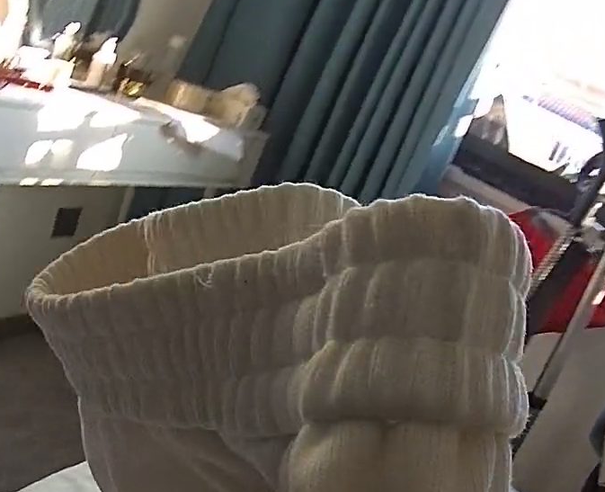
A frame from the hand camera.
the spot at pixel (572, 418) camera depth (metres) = 1.55
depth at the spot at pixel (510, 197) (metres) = 1.67
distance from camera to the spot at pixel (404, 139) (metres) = 1.71
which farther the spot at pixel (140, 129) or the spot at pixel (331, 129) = spot at pixel (331, 129)
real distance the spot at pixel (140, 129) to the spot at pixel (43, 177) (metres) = 0.26
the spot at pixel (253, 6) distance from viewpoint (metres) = 1.90
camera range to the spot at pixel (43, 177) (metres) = 1.24
